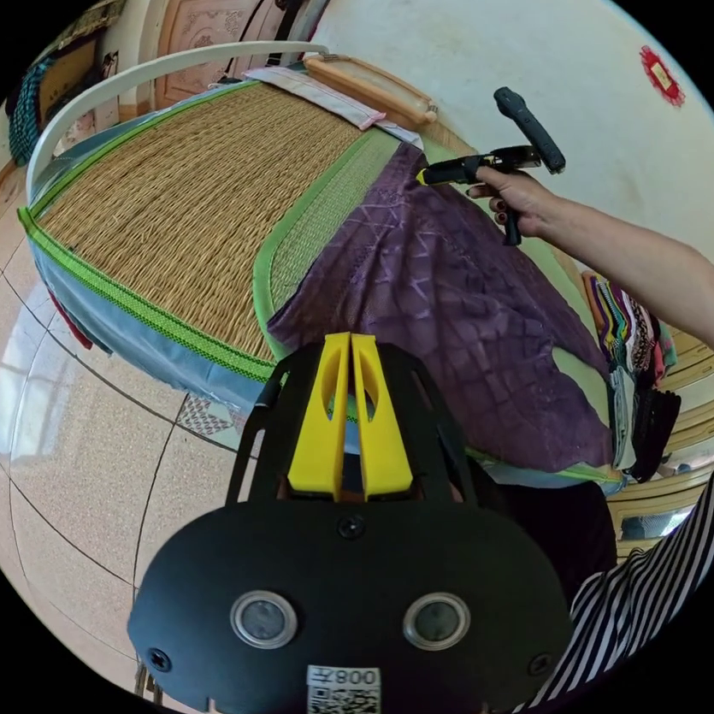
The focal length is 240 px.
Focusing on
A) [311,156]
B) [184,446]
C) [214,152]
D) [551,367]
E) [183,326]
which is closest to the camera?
[183,326]

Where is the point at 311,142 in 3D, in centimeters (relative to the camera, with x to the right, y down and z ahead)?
(-8.4, -40.0, 33.5)

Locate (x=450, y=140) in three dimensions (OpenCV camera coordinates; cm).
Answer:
(38.9, -87.8, 69.4)

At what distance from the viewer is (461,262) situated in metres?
0.363

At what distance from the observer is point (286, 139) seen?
31.1 centimetres

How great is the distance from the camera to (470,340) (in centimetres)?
31.6

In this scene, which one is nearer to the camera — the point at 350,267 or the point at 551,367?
the point at 350,267

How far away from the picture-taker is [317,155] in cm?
32.9

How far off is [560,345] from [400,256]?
58.2cm

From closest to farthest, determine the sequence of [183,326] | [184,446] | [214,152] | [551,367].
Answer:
[183,326], [214,152], [551,367], [184,446]

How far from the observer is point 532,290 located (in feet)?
1.676

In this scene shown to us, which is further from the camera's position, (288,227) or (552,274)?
(552,274)

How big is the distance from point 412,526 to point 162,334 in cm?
24.4

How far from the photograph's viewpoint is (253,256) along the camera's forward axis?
0.755ft

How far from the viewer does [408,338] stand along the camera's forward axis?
0.271 meters

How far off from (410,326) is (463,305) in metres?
0.119

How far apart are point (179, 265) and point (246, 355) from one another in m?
0.118

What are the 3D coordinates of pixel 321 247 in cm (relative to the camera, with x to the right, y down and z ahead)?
(-4.2, -13.0, 26.7)

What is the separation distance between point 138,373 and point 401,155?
106.1 cm

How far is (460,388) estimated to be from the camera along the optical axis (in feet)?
0.935

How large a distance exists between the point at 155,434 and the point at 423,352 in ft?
3.036

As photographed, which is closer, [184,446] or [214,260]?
[214,260]

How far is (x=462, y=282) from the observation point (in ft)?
1.150
